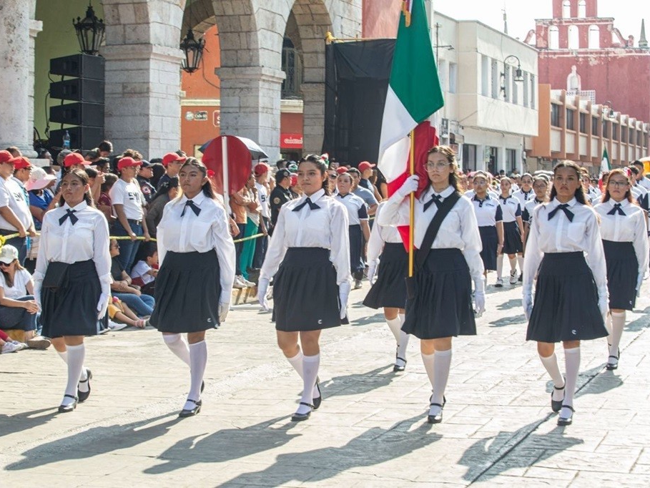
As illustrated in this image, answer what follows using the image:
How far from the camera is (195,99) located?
138 feet

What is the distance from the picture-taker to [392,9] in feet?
92.6

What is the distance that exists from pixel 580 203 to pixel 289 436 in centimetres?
247

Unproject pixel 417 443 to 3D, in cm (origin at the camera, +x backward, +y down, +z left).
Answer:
(-674, 117, -54)

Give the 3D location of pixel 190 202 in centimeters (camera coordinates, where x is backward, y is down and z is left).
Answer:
(-788, -29, 92)

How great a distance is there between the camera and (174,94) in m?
17.8

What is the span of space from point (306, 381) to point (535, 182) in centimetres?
899

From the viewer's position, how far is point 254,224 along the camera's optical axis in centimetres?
1591

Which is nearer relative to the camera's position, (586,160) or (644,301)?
(644,301)

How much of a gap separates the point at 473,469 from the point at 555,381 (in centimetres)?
176

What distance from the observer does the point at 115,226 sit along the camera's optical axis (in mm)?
12954

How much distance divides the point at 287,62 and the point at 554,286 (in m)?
34.1

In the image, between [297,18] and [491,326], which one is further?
[297,18]

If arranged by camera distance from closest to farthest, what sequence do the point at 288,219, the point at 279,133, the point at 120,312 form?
1. the point at 288,219
2. the point at 120,312
3. the point at 279,133

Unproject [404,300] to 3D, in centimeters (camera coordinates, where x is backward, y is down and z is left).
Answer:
(-970, 48, -67)

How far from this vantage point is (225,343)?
1120cm

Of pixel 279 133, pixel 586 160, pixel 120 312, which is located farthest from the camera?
pixel 586 160

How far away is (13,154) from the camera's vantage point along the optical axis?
1202cm

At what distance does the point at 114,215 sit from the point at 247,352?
3.16 metres

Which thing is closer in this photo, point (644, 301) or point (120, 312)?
point (120, 312)

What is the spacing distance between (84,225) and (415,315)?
2378 millimetres

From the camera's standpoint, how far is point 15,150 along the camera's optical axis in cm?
1210

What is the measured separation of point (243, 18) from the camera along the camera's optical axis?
66.0ft
